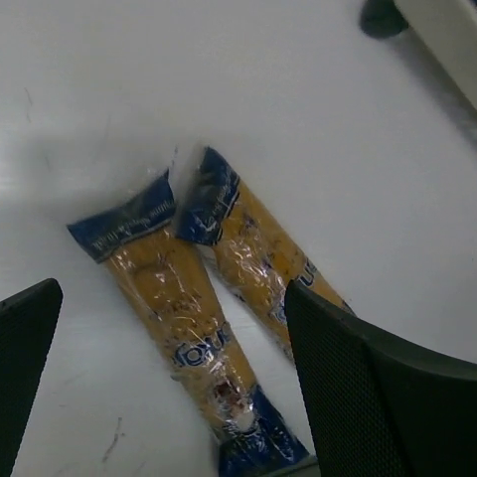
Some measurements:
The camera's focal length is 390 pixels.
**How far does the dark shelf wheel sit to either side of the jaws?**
Centering the tool tip on the dark shelf wheel calls for a sideways translation of 6.6 inches right.

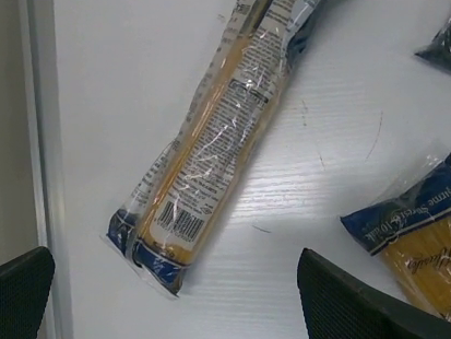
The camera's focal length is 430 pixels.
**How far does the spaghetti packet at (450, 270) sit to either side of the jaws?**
Centering the tool tip on the spaghetti packet at (450, 270) calls for a sideways translation of 6.5 inches right.

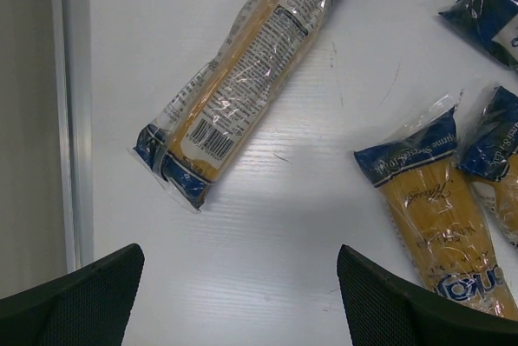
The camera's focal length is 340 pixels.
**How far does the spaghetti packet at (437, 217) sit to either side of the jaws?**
Centering the tool tip on the spaghetti packet at (437, 217) calls for a sideways translation of 5.7 inches right.

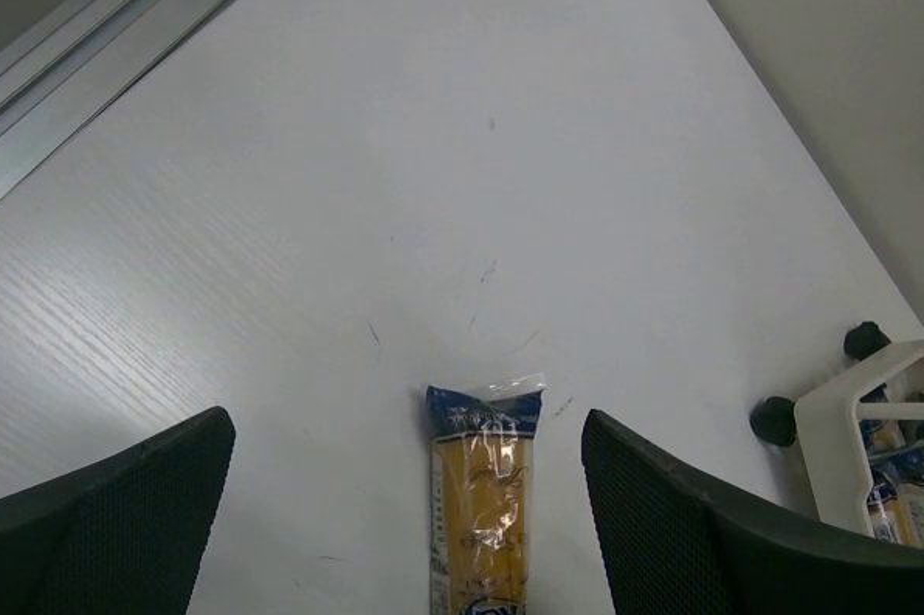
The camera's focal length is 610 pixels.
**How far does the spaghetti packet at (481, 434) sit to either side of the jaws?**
Centering the tool tip on the spaghetti packet at (481, 434) calls for a sideways translation of 1.4 inches right.

